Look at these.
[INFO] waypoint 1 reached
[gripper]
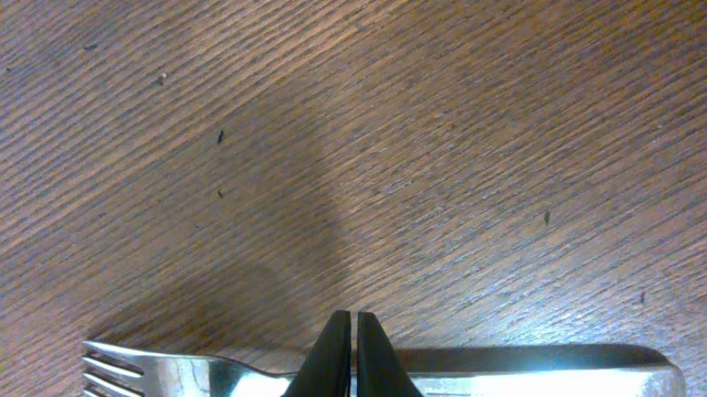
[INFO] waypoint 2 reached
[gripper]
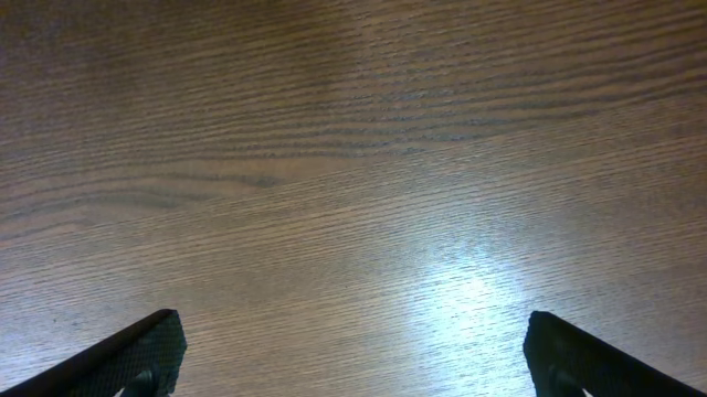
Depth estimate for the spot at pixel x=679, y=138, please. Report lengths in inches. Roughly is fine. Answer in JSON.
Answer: {"estimate_in": 7}
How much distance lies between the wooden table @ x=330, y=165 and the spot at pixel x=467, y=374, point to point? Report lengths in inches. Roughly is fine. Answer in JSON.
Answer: {"estimate_in": 6}
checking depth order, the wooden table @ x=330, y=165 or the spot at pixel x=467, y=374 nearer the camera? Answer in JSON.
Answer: {"estimate": "wooden table @ x=330, y=165"}
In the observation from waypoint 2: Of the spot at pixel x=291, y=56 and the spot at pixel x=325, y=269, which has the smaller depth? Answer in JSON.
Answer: {"estimate": "spot at pixel x=291, y=56"}
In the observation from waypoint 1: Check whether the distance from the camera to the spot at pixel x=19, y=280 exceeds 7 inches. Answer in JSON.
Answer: {"estimate": false}
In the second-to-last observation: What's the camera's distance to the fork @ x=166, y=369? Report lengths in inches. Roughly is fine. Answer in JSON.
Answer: {"estimate_in": 5}
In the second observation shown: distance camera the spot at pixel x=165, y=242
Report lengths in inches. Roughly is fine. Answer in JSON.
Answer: {"estimate_in": 7}
